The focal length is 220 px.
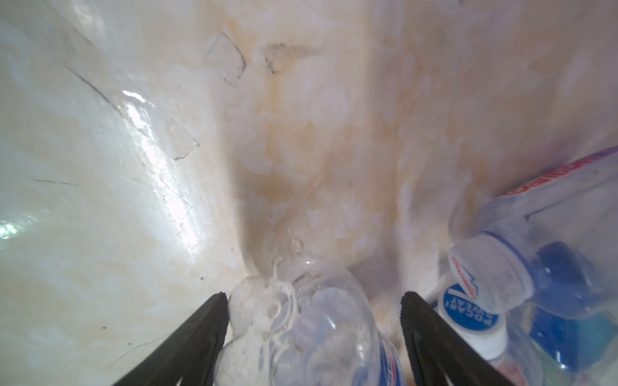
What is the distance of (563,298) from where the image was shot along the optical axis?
95mm

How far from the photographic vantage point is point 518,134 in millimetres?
112

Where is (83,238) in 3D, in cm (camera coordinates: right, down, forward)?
(-9.8, 2.2, 9.2)

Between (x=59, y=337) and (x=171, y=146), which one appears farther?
(x=59, y=337)

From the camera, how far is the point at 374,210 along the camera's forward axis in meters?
0.12

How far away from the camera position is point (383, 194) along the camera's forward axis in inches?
4.41

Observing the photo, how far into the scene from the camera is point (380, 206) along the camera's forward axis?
115mm

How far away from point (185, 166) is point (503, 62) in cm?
14.2

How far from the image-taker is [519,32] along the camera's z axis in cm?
9.0

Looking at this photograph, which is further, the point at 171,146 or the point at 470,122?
the point at 470,122

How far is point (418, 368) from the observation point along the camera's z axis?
0.270 ft

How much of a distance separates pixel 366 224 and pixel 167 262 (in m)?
0.10

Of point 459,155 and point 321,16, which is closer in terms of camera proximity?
point 321,16

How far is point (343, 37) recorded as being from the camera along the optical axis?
79mm

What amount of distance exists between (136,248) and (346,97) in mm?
113

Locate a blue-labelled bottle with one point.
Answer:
(301, 334)

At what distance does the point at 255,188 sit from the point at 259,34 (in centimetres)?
5.6

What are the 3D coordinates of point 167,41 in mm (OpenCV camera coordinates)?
(-47, -43, 70)
